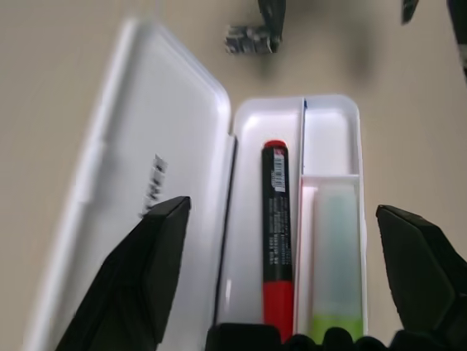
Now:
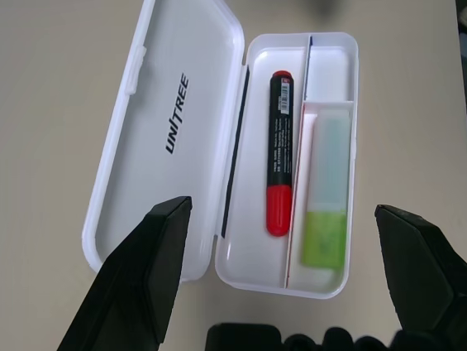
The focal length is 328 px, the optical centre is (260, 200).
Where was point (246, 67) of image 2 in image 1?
[234, 137]
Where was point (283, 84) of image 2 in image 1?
[277, 156]
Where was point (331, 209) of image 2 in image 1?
[341, 311]
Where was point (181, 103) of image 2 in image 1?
[156, 191]
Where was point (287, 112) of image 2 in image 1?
[282, 189]
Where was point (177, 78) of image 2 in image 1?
[148, 162]
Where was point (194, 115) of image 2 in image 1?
hidden
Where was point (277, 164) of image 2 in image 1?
[274, 254]
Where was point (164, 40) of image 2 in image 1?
[133, 121]
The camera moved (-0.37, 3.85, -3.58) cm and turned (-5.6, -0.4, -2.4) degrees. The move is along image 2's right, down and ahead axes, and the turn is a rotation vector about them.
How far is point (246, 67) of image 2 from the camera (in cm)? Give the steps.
Same point in image 1: (234, 137)
Lens distortion: small
Without the rotation = (234, 137) rotated by (5.6, 0.4, 2.4) degrees = (239, 102)
Parallax in y = 102 − 67 = 35 px
Pixels from centre = 102 − 200 = -98 px
Depth = (focal length × move down − pixels from centre × move ahead) ÷ parallax = (328 × 3.85 − (-98) × (-3.58)) ÷ 35 = (1262.8 − 350.84) ÷ 35 = 911.96 ÷ 35 = 26.1 cm
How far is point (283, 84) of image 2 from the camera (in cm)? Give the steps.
Same point in image 1: (277, 156)
Lens distortion: small
Without the rotation = (277, 156) rotated by (5.6, 0.4, 2.4) degrees = (282, 124)
Parallax in y = 124 − 84 = 40 px
Pixels from centre = 124 − 200 = -76 px
Depth = (focal length × move down − pixels from centre × move ahead) ÷ parallax = (328 × 3.85 − (-76) × (-3.58)) ÷ 40 = (1262.8 − 272.08) ÷ 40 = 990.72 ÷ 40 = 24.8 cm
